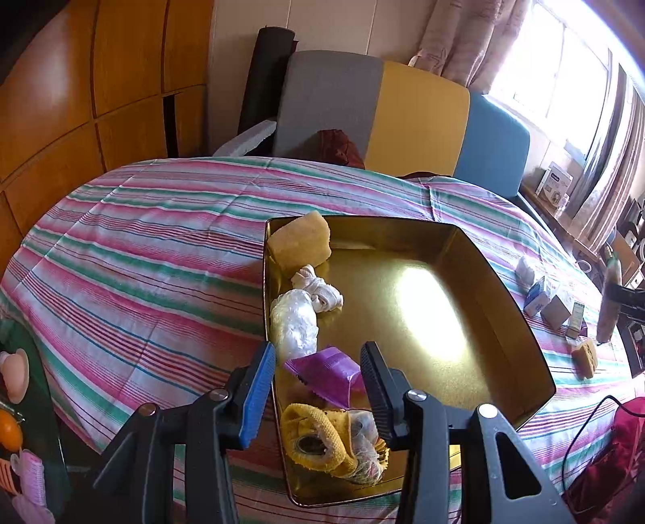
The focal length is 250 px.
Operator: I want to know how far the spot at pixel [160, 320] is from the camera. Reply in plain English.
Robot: Seen from the camera, the spot at pixel [160, 320] lies at a depth of 22 centimetres.
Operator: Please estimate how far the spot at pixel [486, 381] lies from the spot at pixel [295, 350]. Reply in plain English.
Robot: The spot at pixel [486, 381] and the spot at pixel [295, 350] sit about 22 centimetres from each other.
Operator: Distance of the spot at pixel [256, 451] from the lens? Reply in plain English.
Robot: From the viewpoint of this photo, the spot at pixel [256, 451] is 16 centimetres away.
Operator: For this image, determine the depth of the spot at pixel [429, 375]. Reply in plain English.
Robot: The spot at pixel [429, 375] has a depth from the camera of 22 centimetres.
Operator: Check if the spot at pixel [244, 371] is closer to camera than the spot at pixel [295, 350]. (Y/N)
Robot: Y
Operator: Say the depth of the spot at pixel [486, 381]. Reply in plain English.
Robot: Seen from the camera, the spot at pixel [486, 381] lies at a depth of 21 centimetres.
